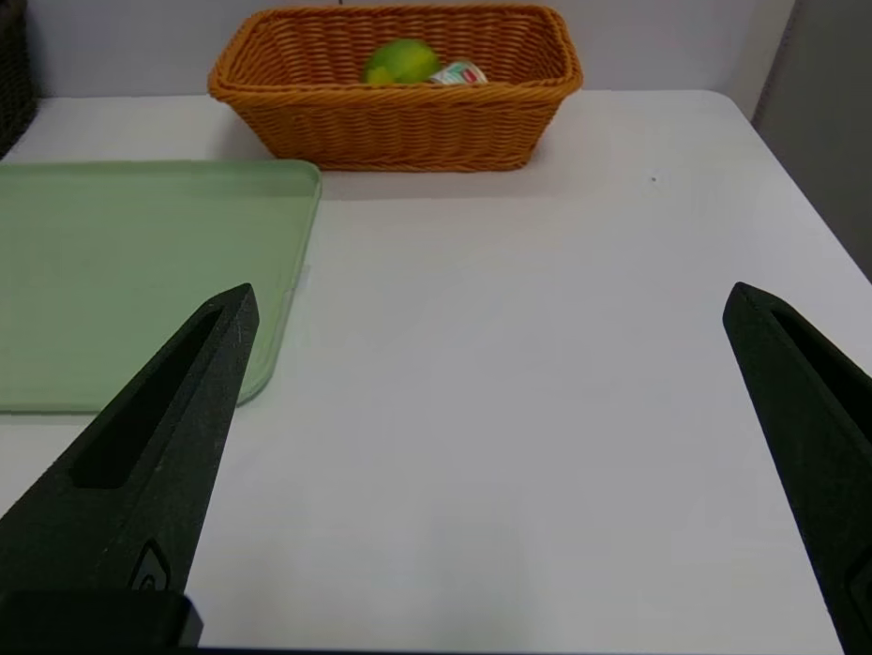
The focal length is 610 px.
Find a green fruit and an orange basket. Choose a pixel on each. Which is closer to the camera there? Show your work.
Green fruit: pixel (404, 61), depth ≈ 52.3 cm
Orange basket: pixel (329, 120), depth ≈ 47.4 cm
Comparison: 47.4 < 52.3
Closer: orange basket
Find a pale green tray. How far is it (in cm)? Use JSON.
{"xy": [24, 272], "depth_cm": 43.2}
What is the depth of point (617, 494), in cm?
30.6
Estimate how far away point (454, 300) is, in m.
0.410
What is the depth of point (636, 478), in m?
0.312
